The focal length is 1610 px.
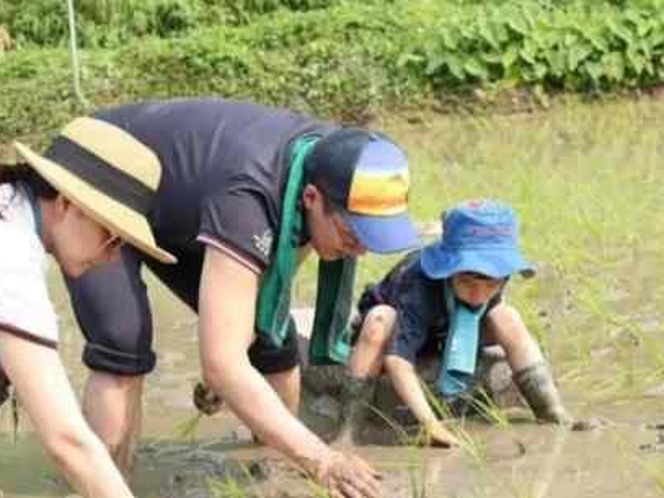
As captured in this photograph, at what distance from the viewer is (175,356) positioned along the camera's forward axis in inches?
194

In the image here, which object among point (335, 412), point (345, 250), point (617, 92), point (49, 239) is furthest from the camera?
point (617, 92)

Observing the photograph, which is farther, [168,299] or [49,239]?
[168,299]

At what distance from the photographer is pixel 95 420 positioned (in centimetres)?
360

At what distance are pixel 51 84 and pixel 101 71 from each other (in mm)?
348

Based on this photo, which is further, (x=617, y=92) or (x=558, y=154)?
(x=617, y=92)

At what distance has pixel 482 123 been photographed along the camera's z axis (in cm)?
897

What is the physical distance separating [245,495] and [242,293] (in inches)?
25.1

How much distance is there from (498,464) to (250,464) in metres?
0.61

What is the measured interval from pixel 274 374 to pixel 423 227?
1.32m

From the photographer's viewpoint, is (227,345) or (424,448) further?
(424,448)

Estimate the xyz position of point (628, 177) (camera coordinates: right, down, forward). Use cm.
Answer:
(124, -30, 679)

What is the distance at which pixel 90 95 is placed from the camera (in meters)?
9.25

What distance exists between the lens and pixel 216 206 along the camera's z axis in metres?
3.30

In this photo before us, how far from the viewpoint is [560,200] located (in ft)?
20.2

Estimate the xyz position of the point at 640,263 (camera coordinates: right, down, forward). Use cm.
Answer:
(101, 5, 532)

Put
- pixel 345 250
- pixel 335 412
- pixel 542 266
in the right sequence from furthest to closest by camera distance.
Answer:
pixel 542 266
pixel 335 412
pixel 345 250

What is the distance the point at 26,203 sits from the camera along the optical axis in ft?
9.05

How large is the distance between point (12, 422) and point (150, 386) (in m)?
0.44

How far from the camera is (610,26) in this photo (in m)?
9.36

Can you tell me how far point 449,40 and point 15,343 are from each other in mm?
7056

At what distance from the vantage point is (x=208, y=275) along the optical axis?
3.25 meters

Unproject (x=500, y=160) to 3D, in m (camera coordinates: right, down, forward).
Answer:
(0.78, -0.41, 7.47)
